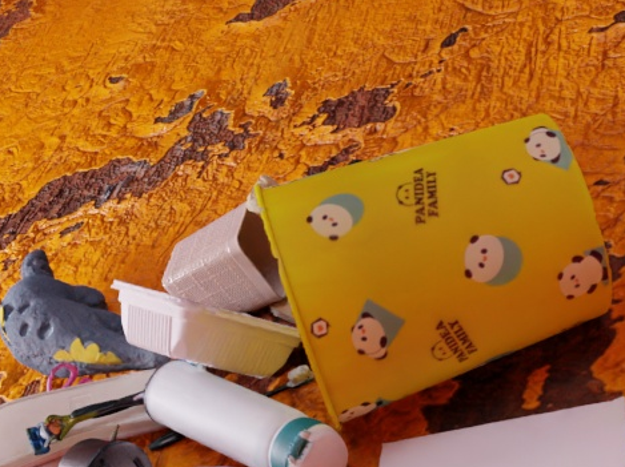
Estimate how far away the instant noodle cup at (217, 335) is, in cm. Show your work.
Edges: (112, 287), (300, 337)
Real size across the line of sight ~ 19.1 cm
Apparent size = sqrt((300 - 112)**2 + (337 - 287)**2) = 195 px
Focal length ~ 1220 px
Depth = focal length * real size / apparent size = 1220 * 19.1 / 195 = 119.5 cm
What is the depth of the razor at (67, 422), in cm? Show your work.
Edges: (32, 447), (139, 392)
Real size across the line of sight ~ 12.0 cm
Apparent size = sqrt((139 - 32)**2 + (447 - 392)**2) = 120 px
Depth = focal length * real size / apparent size = 1220 * 12.0 / 120 = 122.0 cm
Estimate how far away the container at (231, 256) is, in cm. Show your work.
Edges: (162, 287), (271, 249)
Real size across the line of sight ~ 12.4 cm
Apparent size = sqrt((271 - 162)**2 + (287 - 249)**2) = 115 px
Depth = focal length * real size / apparent size = 1220 * 12.4 / 115 = 131.5 cm
